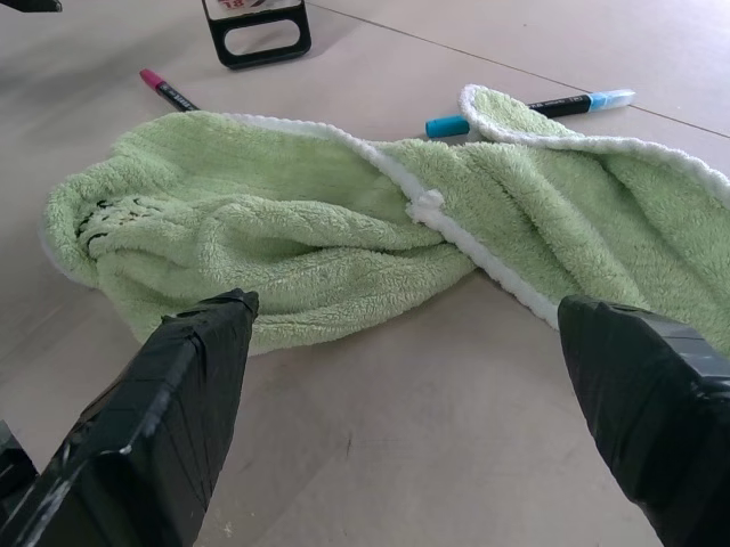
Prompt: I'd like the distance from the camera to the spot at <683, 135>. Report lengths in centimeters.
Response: 28.5 cm

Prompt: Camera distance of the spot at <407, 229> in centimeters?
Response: 21.7 cm

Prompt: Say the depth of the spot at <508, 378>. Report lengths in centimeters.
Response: 20.0 cm

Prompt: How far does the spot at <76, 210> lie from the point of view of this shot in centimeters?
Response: 23.6 cm

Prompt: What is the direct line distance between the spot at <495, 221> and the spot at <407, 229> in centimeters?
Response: 4.3 cm

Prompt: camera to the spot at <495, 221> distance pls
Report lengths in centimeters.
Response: 21.8 cm

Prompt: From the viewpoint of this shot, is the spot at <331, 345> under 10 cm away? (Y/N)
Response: N

